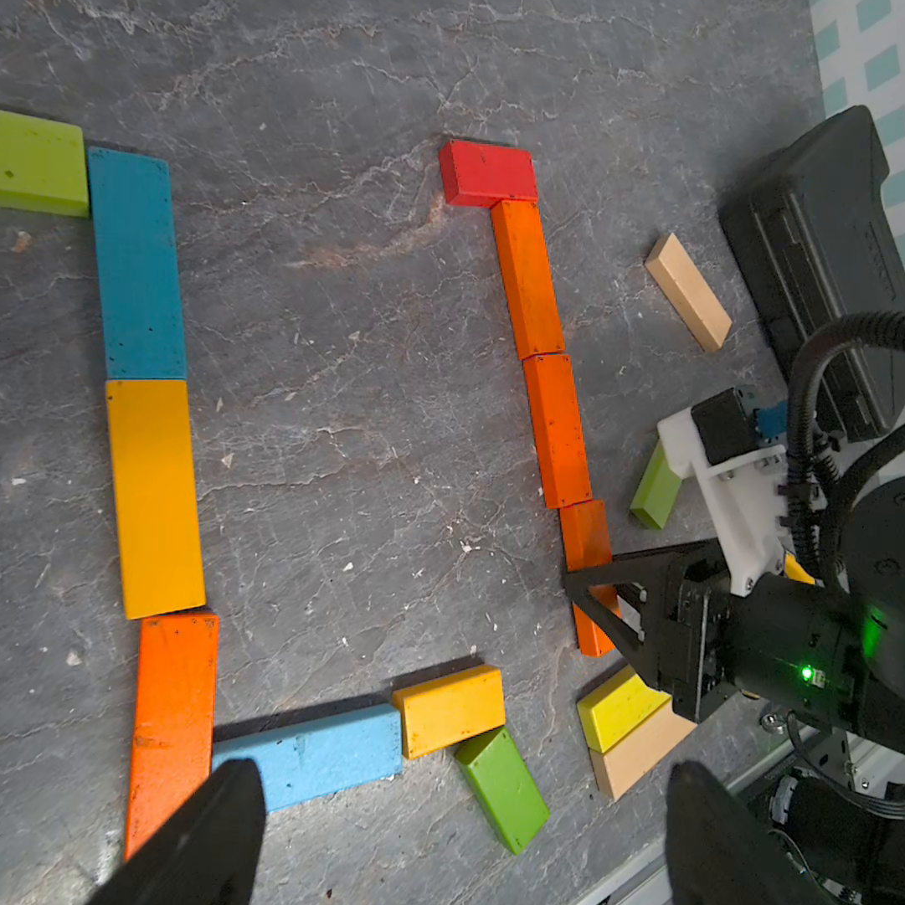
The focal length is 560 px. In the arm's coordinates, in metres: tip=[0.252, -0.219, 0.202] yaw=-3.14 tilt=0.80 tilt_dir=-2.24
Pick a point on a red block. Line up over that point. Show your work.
Red block: at (487, 171)
Where the gripper would land: (236, 643)
Offset right in the image ≈ 0.127 m
Offset up in the image ≈ 0.248 m
Image right, in the arm's axes = (cos(yaw), sin(yaw)) = (cos(-3.14), sin(-3.14)) = (-1.000, -0.002)
Image up, in the arm's axes = (-sin(yaw), cos(yaw)) = (0.002, -1.000)
Move = offset right * image right + offset up * image up = 0.127 * (-1.000, -0.002) + 0.248 * (0.002, -1.000) = (-0.127, -0.248) m
New position = tip + move = (0.252, -0.219) + (-0.127, -0.248) = (0.125, -0.467) m
Distance to move = sqrt((-0.127)^2 + (-0.248)^2) = 0.279 m
Lined up already (within 0.02 m)? 0.279 >= 0.02, so no
